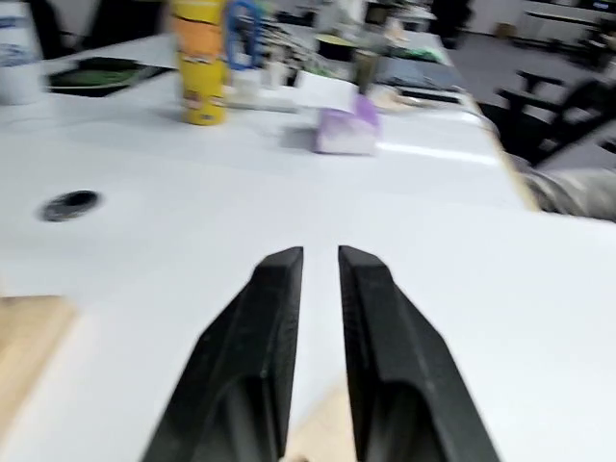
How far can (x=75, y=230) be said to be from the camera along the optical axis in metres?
0.294

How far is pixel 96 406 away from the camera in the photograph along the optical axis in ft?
0.582

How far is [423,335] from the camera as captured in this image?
6.3 centimetres

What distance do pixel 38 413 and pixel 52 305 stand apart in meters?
0.068

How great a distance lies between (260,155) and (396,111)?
34.9 centimetres

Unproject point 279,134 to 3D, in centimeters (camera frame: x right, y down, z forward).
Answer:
(-6.1, -19.8, 52.3)

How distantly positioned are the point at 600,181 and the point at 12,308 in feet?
4.253

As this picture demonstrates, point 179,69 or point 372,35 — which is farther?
point 372,35

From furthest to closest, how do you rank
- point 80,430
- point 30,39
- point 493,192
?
point 30,39, point 493,192, point 80,430

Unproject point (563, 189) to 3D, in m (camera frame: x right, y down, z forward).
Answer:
(0.747, -0.166, 0.874)

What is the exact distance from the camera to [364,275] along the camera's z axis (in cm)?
7.6

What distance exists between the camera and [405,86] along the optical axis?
30.27 inches

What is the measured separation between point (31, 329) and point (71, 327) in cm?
2.6

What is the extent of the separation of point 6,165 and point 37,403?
14.74 inches

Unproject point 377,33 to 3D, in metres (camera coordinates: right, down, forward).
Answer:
(0.131, -0.433, 0.600)

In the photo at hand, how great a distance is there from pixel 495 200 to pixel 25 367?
0.487 m

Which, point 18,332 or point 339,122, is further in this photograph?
point 339,122

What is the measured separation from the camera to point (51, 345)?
7.66 inches

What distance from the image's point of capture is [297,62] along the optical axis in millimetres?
679

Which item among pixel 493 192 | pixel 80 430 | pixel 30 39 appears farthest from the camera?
pixel 30 39

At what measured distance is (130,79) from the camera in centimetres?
70.3

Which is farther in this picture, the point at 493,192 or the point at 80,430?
the point at 493,192

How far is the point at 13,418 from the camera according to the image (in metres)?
0.165
